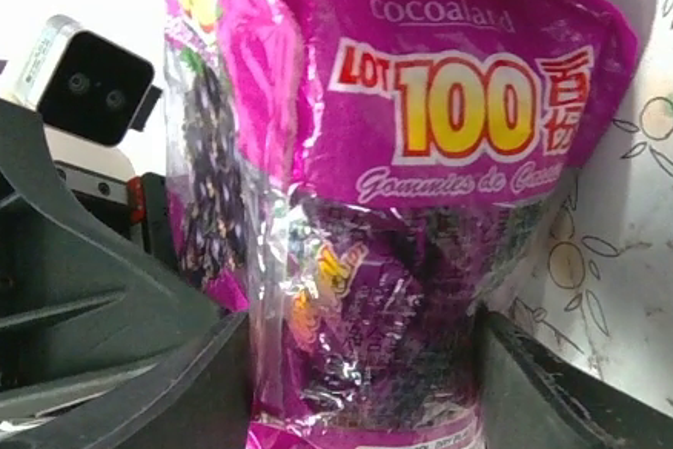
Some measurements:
1. Is the separation between the magenta bag @ (400, 62) and the tool tip below 4.4 cm?
no
